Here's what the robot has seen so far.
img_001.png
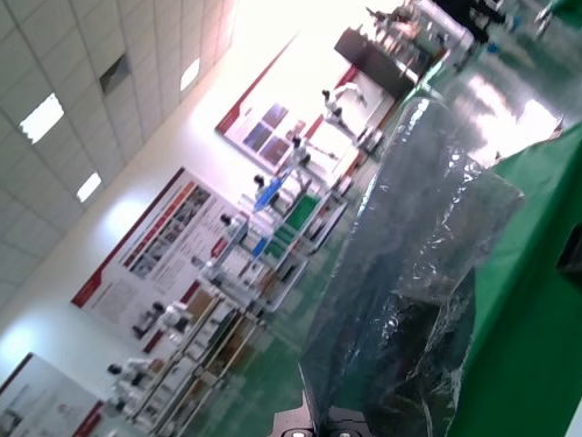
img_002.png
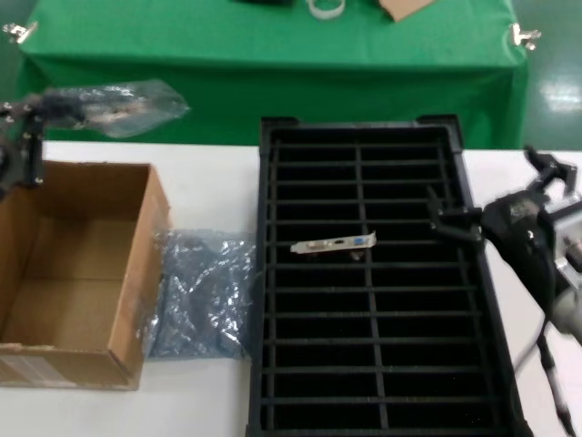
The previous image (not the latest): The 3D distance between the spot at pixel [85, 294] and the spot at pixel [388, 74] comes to 22.3 feet.
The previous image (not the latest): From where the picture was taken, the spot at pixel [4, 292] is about 24.2 feet away.
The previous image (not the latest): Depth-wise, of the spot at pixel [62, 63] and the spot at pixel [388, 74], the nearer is the spot at pixel [62, 63].
